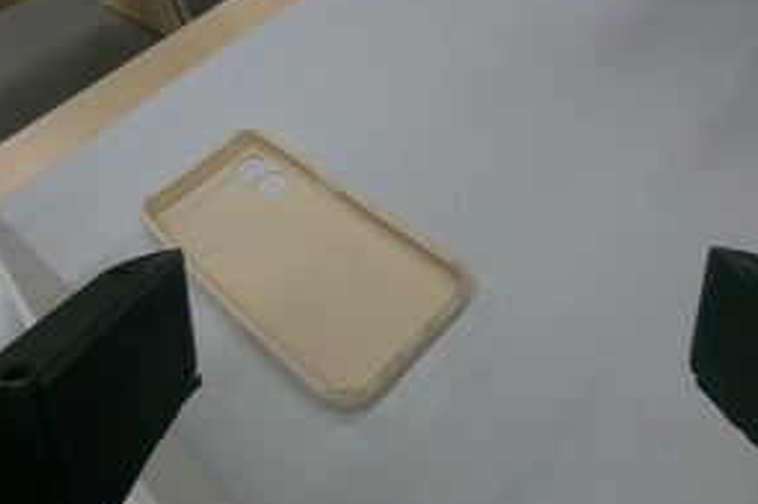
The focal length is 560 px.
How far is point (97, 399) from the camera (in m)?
0.065
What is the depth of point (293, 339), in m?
0.240
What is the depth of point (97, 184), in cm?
32.8
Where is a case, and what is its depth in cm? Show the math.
Location: (303, 264)
Endpoints: (242, 322), (359, 199)
Size in pixels = sqrt((359 - 242)**2 + (322 - 199)**2) = 170 px
Physical size ~ 8.2 cm
Depth = focal length * physical size / size in pixels = 560 * 8.2 / 170 = 27.0 cm
